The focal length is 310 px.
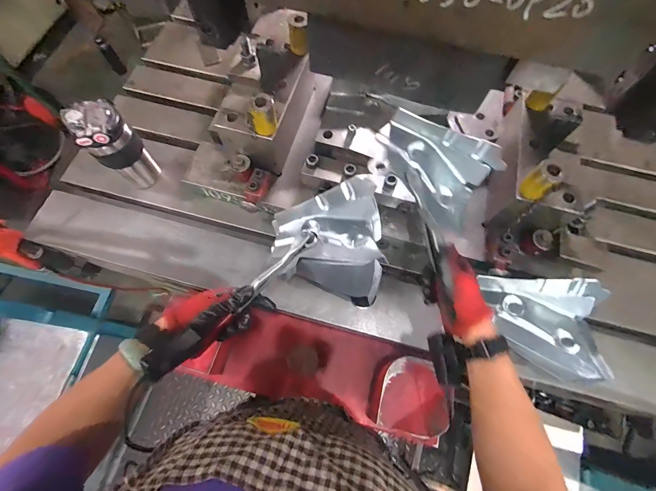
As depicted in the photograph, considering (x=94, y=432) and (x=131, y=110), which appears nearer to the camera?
(x=94, y=432)

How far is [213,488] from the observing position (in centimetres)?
21.2

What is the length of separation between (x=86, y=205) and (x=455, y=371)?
73.7cm

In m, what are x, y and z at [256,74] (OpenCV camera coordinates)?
(-0.165, -0.393, 0.703)

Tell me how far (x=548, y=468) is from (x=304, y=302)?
1.341 ft

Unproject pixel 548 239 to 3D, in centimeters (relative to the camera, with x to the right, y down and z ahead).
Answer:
(39.2, -1.1, 54.7)

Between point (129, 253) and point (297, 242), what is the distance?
391mm

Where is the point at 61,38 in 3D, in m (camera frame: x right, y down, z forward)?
(-1.548, -1.201, 1.782)

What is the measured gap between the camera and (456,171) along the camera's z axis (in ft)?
1.72

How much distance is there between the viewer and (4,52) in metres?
1.55

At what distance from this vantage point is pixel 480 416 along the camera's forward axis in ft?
1.19

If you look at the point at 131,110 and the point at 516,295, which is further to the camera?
the point at 131,110

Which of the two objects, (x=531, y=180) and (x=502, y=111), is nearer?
(x=531, y=180)

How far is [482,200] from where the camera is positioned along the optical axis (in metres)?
0.61

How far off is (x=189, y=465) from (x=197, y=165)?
550 mm

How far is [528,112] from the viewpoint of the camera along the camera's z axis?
56.0 cm

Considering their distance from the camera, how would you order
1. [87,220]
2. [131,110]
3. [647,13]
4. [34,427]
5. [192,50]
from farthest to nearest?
[192,50]
[131,110]
[87,220]
[34,427]
[647,13]

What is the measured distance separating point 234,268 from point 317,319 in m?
0.20

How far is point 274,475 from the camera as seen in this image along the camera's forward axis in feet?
0.76

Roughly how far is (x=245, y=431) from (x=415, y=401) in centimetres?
33.5

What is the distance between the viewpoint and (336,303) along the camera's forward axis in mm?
592

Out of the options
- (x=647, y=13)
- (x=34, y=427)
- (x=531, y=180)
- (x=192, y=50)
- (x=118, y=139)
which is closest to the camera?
(x=647, y=13)

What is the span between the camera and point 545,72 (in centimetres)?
36.6
